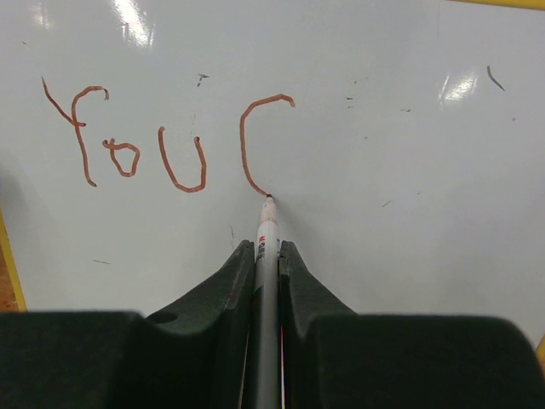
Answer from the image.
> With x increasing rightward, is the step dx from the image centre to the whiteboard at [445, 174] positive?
yes
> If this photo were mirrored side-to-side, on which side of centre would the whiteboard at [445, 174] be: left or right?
left
